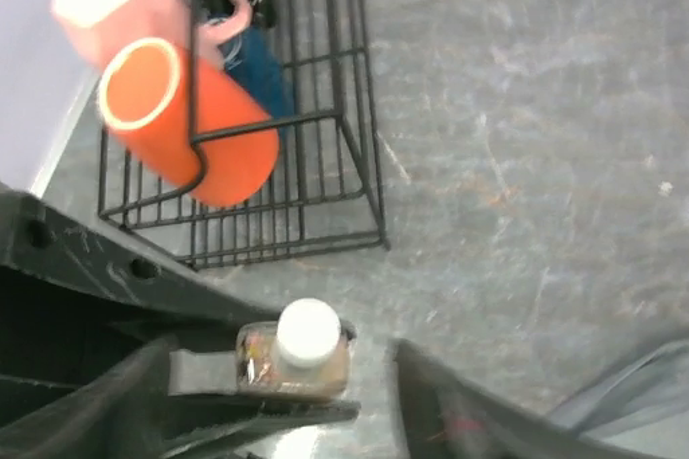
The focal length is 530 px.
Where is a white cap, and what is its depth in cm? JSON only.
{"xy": [309, 325], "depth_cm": 13.6}
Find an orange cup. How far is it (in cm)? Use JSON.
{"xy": [145, 81], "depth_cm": 29.9}
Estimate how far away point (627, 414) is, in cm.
37.2
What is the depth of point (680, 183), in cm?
43.3
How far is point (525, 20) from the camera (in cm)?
50.1
